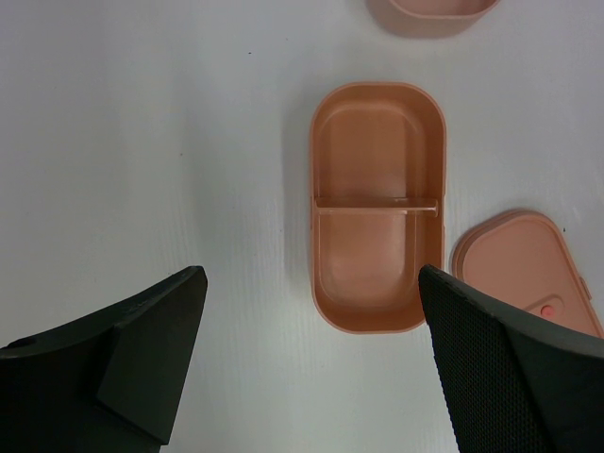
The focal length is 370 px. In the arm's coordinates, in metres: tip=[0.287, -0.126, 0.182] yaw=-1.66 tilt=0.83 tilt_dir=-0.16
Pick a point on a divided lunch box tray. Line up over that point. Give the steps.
Divided lunch box tray: pixel (376, 132)
Going straight down, the gripper lands at: (298, 241)
Error right in the picture ~ 0.066 m
Error up in the picture ~ 0.091 m
Picture right, in the arm's axes = (cos(yaw), sin(yaw)) = (cos(-1.66), sin(-1.66)) = (-0.089, -0.996)
Picture up, in the arm's axes = (-sin(yaw), cos(yaw)) = (0.996, -0.089)
Move = error right * picture right + error up * picture up = 0.066 * (-0.089, -0.996) + 0.091 * (0.996, -0.089) = (0.085, -0.074) m
Goal = tip + move = (0.287, -0.126) + (0.085, -0.074) = (0.372, -0.200) m
Length of the move = sqrt(0.085**2 + (-0.074)**2) = 0.113 m
Already lined up (within 0.02 m)? 0.113 >= 0.02, so no
